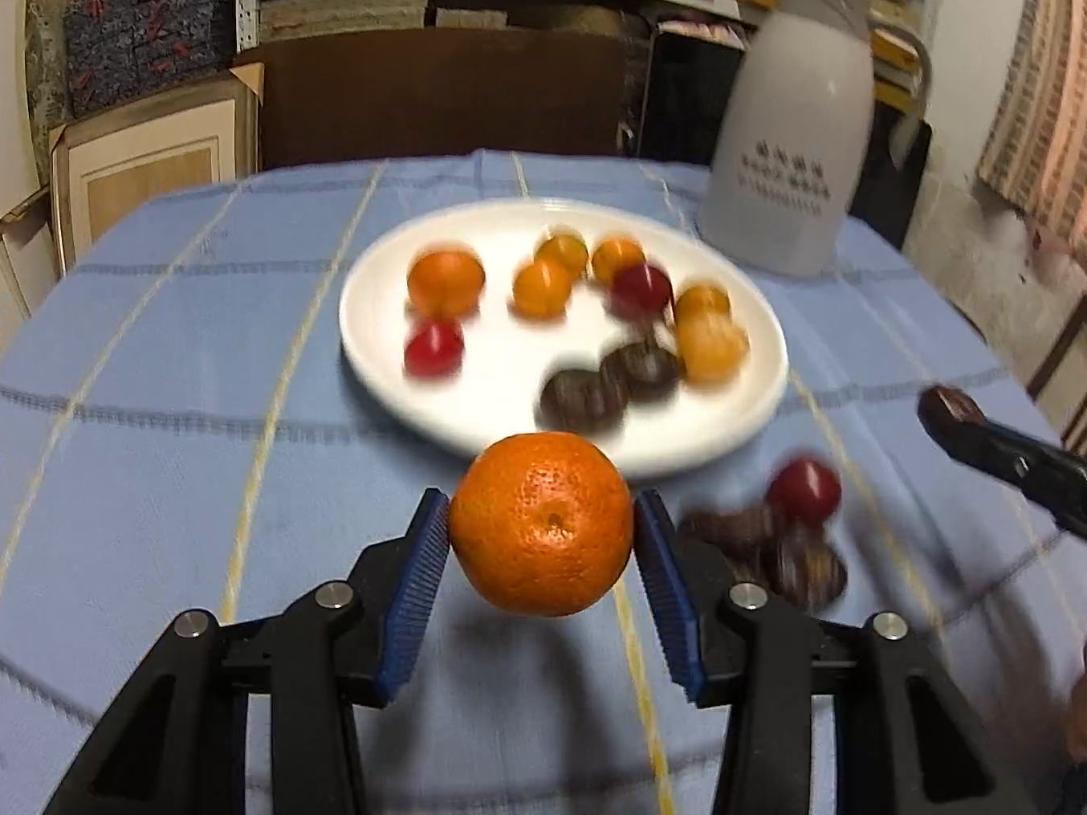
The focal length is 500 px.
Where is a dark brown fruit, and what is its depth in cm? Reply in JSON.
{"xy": [647, 368], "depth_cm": 24.1}
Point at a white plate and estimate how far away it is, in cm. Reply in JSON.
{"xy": [486, 400], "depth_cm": 24.7}
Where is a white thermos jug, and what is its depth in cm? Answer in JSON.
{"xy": [798, 114], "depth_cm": 31.9}
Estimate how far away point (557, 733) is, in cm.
13.9
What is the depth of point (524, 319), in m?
0.30
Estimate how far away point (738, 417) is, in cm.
23.2
